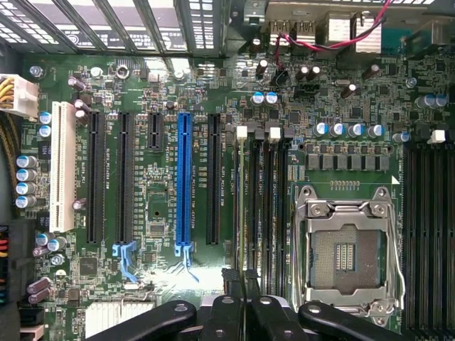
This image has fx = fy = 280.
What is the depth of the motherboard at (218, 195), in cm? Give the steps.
Actual size ~ 27.7 cm
Edge pixels: (23, 197), (413, 194)
Size in pixels = sqrt((413 - 23)**2 + (197 - 194)**2) = 390 px
Distance = focal length * actual size / size in pixels = 280 * 27.7 / 390 = 19.9 cm
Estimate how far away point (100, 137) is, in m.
0.193
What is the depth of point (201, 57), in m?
0.203
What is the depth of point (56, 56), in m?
0.198
